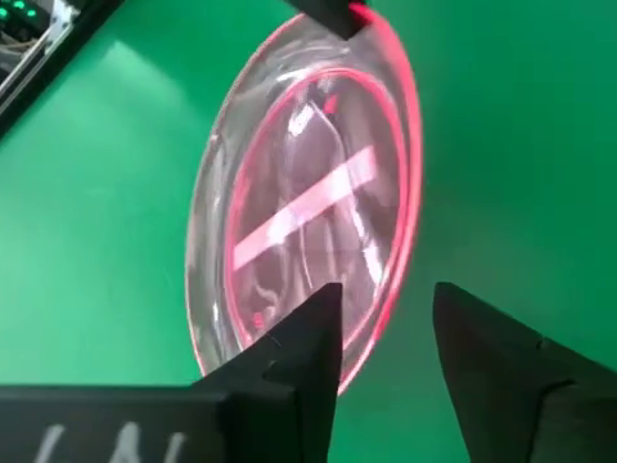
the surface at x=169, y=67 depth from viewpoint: 34.0 cm
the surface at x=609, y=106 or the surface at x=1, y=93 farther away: the surface at x=1, y=93
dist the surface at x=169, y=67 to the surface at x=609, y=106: 31.3 cm
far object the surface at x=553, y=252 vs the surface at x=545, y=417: the surface at x=553, y=252
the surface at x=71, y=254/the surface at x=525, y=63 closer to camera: the surface at x=525, y=63
